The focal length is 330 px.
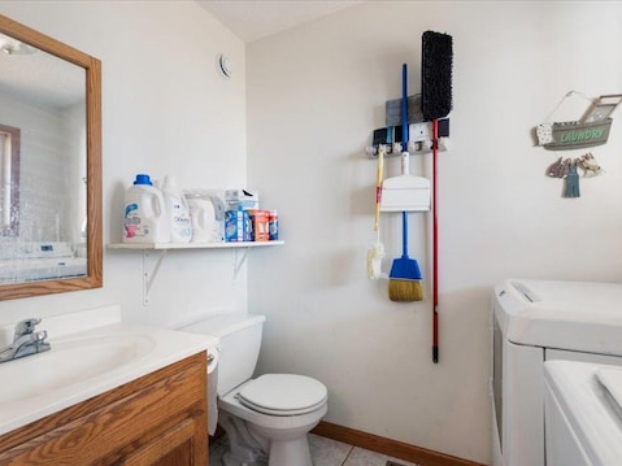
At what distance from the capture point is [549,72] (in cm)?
140

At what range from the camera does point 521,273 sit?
1.42 meters

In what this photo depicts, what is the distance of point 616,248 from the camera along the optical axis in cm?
130

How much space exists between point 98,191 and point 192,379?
2.59ft

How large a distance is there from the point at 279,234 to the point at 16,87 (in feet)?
4.23

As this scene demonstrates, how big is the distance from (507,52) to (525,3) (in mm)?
211

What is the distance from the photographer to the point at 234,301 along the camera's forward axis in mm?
1915

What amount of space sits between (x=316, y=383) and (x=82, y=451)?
109 cm

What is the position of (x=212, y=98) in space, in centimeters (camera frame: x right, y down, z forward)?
(-55, -75, 181)

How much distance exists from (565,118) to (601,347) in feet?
3.30

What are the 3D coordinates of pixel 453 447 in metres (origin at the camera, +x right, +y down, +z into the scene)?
(0.66, 1.00, 1.53)

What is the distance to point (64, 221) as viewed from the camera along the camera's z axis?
1.13m

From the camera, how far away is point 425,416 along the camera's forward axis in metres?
1.59

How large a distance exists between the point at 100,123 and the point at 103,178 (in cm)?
20

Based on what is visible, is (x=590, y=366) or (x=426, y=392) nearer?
(x=590, y=366)

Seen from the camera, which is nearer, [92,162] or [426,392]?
[92,162]

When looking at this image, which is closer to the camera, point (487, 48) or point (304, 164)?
point (487, 48)

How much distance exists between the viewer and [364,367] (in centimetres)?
173

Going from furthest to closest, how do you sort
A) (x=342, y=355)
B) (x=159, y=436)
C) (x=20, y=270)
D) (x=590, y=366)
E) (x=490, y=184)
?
(x=342, y=355) → (x=490, y=184) → (x=20, y=270) → (x=159, y=436) → (x=590, y=366)

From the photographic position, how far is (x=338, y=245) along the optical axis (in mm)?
1792

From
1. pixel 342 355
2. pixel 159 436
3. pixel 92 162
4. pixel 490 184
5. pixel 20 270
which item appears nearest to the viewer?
pixel 159 436

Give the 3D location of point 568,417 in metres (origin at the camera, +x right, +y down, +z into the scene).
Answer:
(0.38, 0.27, 0.49)

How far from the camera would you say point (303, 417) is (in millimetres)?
1378
